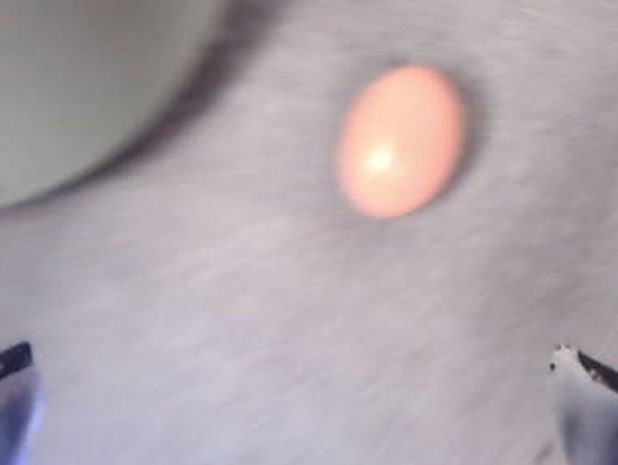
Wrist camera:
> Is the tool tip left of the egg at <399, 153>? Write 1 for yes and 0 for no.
1
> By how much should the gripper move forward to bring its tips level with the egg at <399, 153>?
5.9 inches
